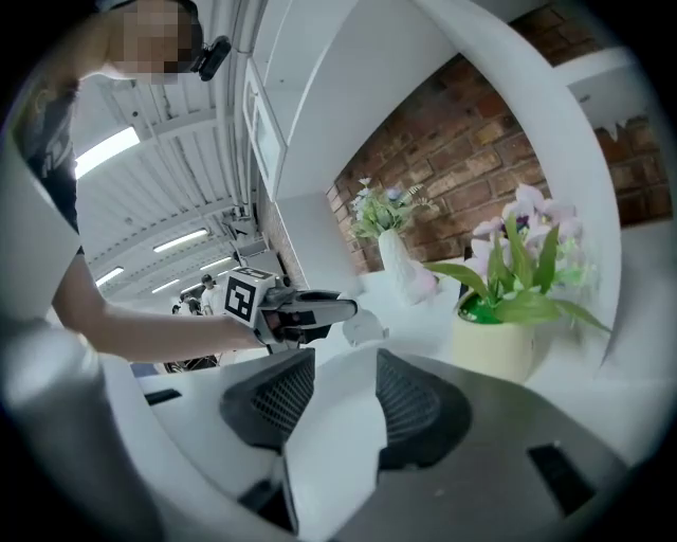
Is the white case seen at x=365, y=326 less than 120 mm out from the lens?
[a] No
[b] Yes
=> a
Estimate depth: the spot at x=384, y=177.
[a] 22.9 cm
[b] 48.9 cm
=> b
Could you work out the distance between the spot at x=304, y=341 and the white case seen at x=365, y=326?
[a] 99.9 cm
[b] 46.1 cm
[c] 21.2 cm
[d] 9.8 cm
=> d
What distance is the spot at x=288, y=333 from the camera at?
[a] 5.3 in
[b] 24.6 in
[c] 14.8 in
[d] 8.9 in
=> d
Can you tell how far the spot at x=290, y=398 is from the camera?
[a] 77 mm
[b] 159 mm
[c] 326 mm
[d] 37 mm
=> a
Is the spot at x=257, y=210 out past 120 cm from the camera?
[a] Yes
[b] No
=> a
